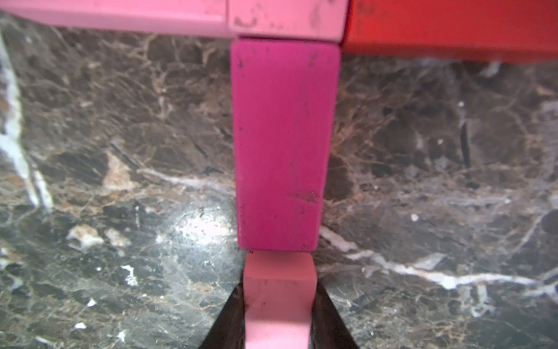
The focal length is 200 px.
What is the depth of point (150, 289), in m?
0.098
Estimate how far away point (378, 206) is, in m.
0.081
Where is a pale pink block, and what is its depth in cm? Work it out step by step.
Pixel: (280, 274)
Edges: (244, 300), (313, 300)
Size in the image = 313 - 244 = 69 px
Physical size ≈ 2.8 cm
Distance from the camera = focal length × physical size / size in the image = 200 × 2.8 / 69 = 8.1 cm
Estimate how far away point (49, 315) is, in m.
0.106
